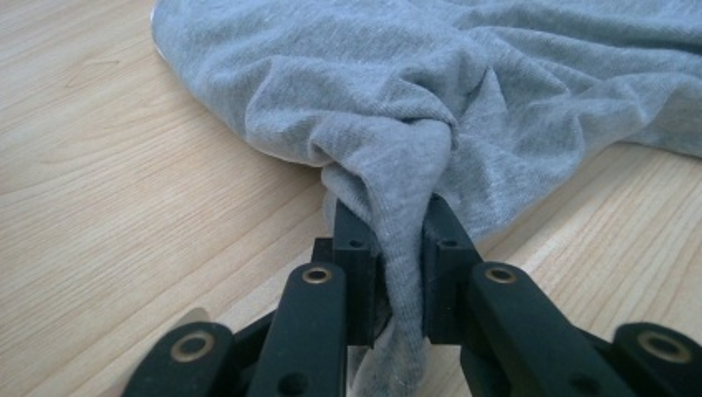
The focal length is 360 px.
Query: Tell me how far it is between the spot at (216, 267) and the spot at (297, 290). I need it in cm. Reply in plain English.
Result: Taking depth into account, the spot at (216, 267) and the spot at (297, 290) are 7.9 centimeters apart.
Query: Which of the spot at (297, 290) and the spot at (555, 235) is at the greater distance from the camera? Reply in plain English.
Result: Between the spot at (297, 290) and the spot at (555, 235), the one lying at greater depth is the spot at (555, 235).
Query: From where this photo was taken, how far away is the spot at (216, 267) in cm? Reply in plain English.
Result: The spot at (216, 267) has a depth from the camera of 13.5 centimeters.
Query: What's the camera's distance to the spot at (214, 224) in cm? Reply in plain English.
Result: The spot at (214, 224) sits 14.5 centimeters from the camera.
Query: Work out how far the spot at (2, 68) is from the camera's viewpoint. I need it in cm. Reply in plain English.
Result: The distance between the lens and the spot at (2, 68) is 21.7 centimeters.
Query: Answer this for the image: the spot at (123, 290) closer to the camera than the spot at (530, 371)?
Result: no
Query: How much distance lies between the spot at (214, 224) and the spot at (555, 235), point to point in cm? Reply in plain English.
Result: The distance separating the spot at (214, 224) and the spot at (555, 235) is roughly 13.0 centimeters.
